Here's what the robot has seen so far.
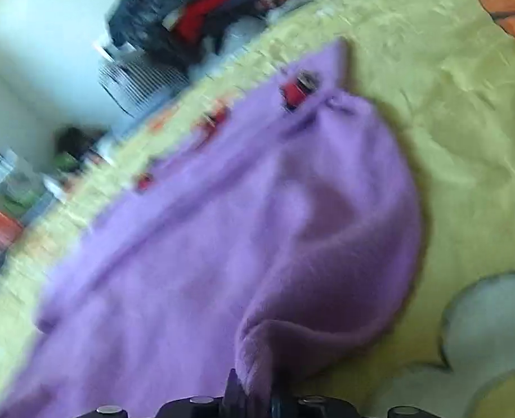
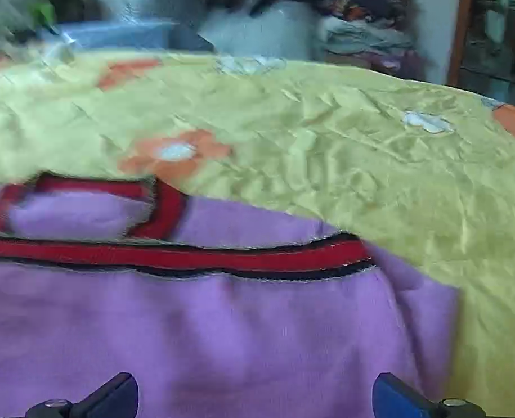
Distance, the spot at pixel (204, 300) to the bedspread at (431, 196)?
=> About 19.0 cm.
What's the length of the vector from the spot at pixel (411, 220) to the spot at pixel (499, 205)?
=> About 8.6 cm.
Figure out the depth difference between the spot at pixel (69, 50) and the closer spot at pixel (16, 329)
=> About 56.6 cm.
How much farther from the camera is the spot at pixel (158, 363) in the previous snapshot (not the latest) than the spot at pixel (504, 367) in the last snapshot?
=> 5.2 cm.
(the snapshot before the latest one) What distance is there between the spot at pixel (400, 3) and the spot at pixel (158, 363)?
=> About 45.3 cm.
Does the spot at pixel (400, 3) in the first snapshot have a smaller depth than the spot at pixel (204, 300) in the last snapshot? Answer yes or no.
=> No.
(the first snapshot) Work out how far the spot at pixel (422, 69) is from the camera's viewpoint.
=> About 28.0 cm.
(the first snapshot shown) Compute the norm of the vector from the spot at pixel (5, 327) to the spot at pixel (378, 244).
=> About 73.2 cm.
